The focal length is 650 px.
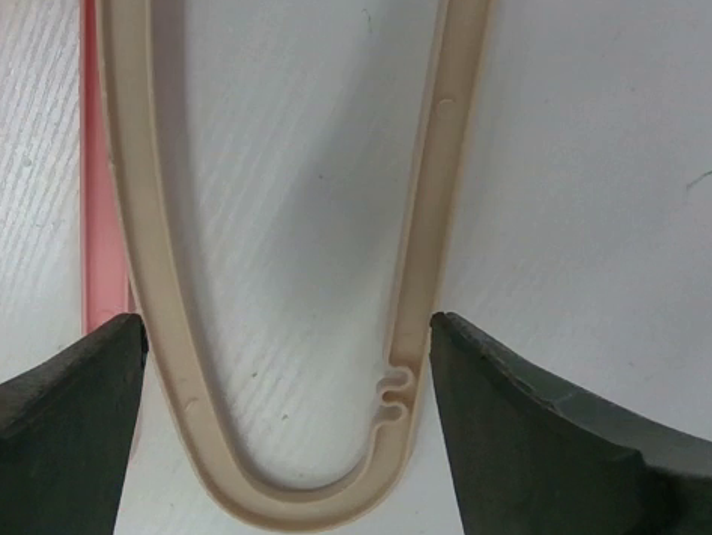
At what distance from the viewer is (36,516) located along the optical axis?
0.286ft

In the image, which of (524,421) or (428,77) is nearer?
(524,421)

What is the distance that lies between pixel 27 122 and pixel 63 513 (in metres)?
0.150

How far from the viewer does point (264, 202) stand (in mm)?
217

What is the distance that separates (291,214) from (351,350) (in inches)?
2.14

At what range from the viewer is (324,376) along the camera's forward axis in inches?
9.40

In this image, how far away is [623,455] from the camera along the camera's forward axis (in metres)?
0.073

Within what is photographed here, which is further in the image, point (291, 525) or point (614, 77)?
point (291, 525)

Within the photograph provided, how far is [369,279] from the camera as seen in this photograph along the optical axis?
0.753 ft

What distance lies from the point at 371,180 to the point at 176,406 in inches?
4.18

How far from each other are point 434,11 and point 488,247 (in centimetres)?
8.1

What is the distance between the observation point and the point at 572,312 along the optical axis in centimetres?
24.1

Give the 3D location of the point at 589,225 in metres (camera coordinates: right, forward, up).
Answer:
(0.079, 0.232, 0.015)

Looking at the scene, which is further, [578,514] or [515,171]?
[515,171]

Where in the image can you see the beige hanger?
(304,505)

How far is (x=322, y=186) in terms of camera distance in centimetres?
21.8

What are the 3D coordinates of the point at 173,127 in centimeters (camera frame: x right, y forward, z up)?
(-6.0, 20.6, 4.6)

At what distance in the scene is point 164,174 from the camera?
210 mm
